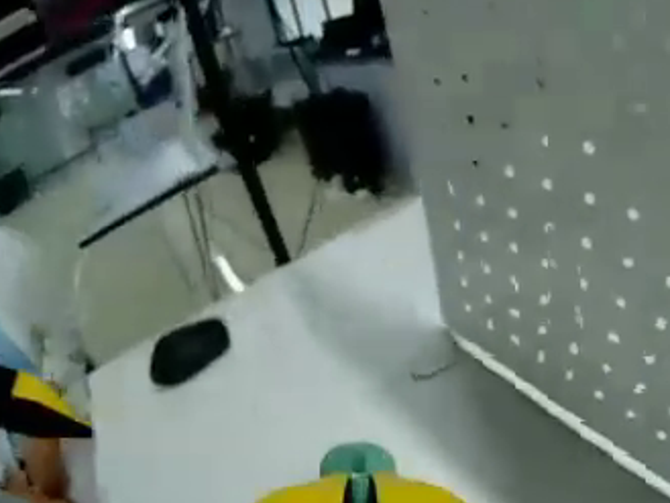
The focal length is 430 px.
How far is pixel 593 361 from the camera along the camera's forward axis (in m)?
0.222

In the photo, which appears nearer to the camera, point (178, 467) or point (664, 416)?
point (664, 416)

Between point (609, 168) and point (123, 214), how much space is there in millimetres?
650

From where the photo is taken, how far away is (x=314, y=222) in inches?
101.46

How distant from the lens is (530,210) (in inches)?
8.74

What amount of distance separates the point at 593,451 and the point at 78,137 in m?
5.209

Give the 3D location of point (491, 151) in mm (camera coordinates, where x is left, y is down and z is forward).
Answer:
(-88, -57, 228)

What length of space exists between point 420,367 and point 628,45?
29.6 centimetres

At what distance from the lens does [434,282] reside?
17.70 inches

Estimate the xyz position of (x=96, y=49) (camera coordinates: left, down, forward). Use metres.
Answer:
(2.705, -2.294, 3.957)

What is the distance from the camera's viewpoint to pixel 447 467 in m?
0.270

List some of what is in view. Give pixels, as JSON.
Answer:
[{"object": "green hook", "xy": [359, 467]}]

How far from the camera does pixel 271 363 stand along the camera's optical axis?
0.411 meters

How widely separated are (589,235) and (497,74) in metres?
0.094

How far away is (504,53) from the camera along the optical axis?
185 millimetres

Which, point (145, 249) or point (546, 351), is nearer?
point (546, 351)

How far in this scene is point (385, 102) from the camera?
240.9cm

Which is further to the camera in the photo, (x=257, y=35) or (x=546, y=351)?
(x=257, y=35)
